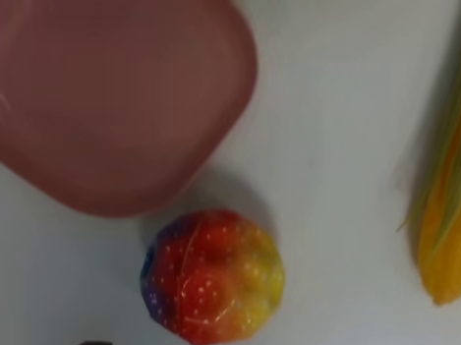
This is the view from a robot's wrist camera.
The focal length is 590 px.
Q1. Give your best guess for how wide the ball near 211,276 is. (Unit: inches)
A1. 2.5

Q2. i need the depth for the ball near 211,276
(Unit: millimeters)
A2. 254

